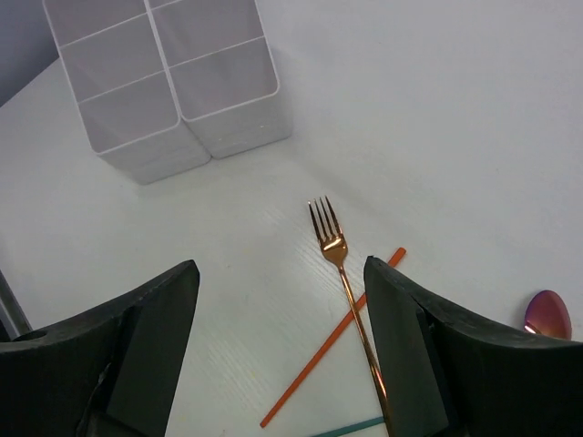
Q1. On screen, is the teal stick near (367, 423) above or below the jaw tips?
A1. below

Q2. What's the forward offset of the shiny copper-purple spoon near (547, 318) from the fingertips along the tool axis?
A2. 32 mm

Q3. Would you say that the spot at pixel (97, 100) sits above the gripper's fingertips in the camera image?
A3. yes

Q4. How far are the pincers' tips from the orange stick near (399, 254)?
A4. 190 mm

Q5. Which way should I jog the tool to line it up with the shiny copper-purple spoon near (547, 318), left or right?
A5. right

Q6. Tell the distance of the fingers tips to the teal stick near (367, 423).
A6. 195 mm

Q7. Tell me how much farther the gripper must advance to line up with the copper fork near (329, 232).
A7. 125 mm

